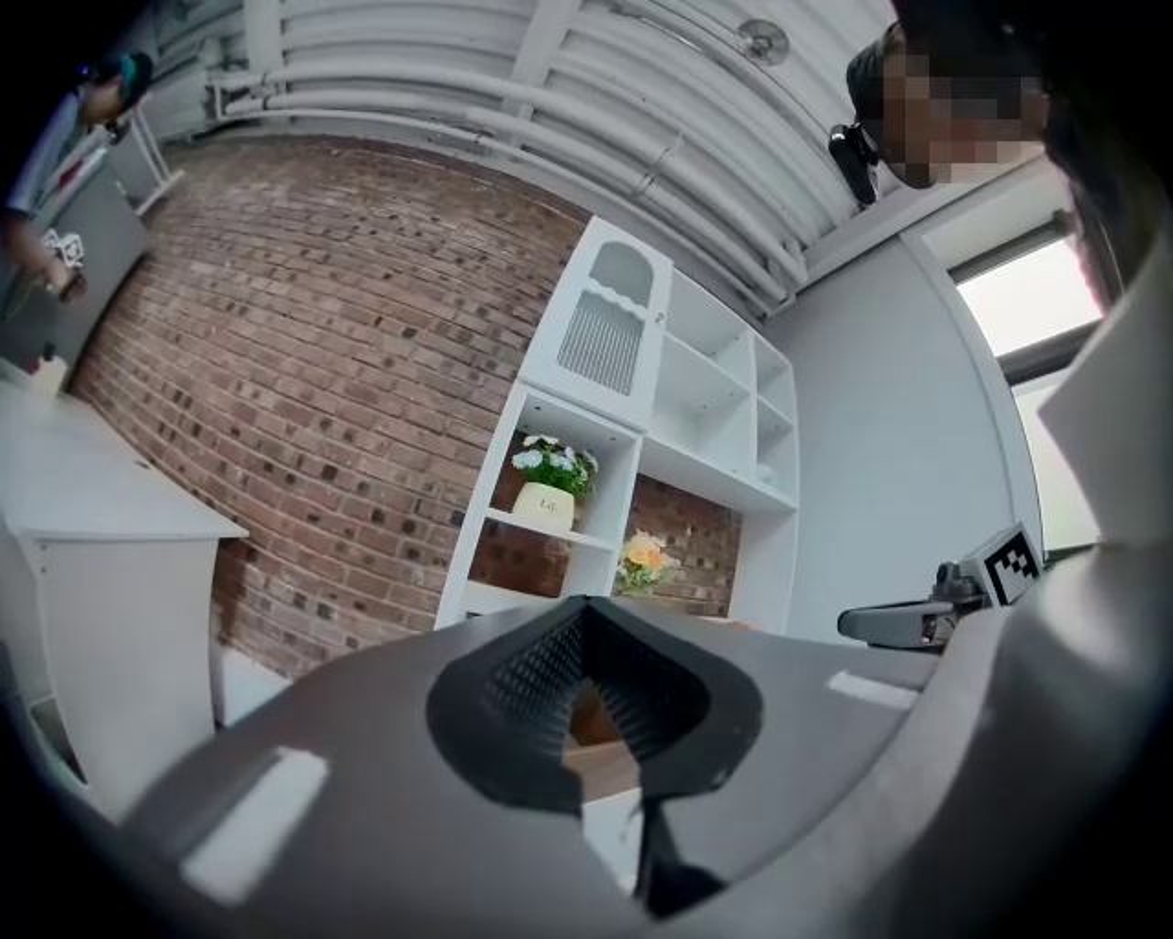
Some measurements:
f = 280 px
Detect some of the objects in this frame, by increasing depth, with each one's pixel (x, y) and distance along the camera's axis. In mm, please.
white flower pot: [550, 507]; 541 mm
orange flower bouquet: [644, 563]; 583 mm
white shelf cabinet: [633, 362]; 634 mm

